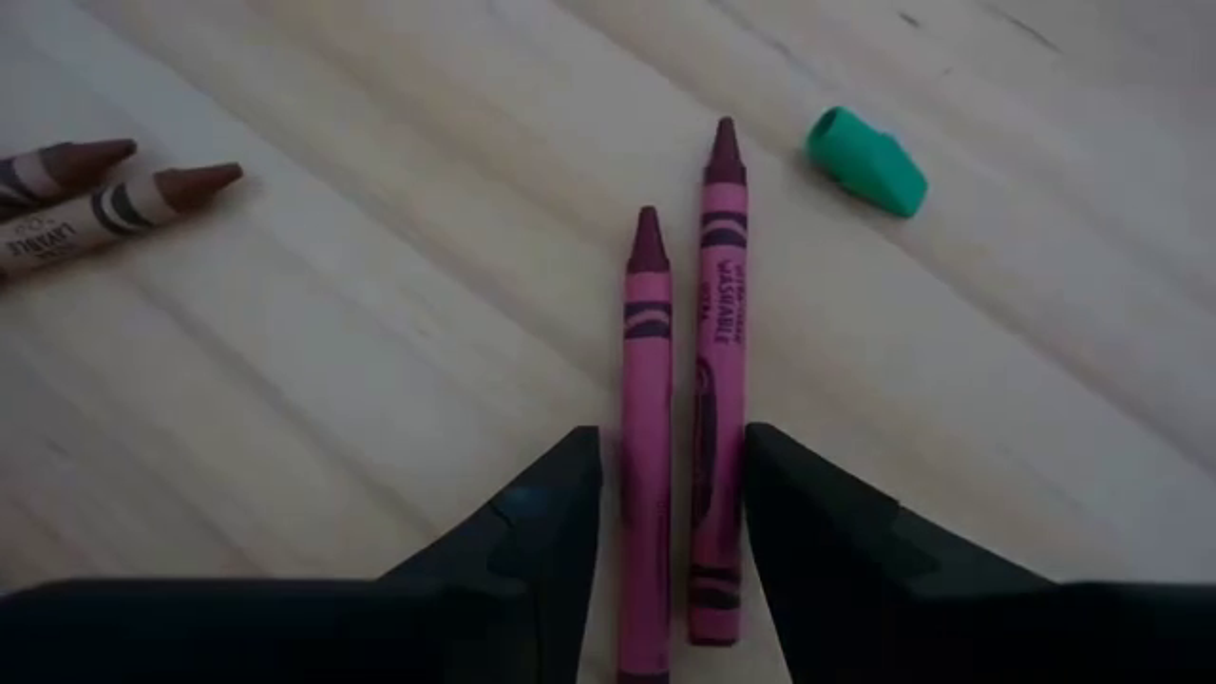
What does the long maroon-purple crayon at <724, 200> measure lengthwise? Measure in mm. Digits only.
87
how far away is the magenta crayon at <648, 274> from the camera in this shot
Measure in mm. Digits only.
100
Let me know the depth of the long maroon-purple crayon at <724, 200>. Measure in mm. Digits only.
103
